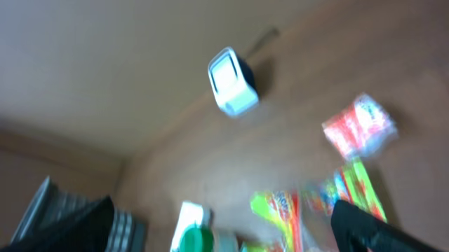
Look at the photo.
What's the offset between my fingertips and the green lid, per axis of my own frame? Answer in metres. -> left by 0.040, then down by 0.236, then forward by 0.171
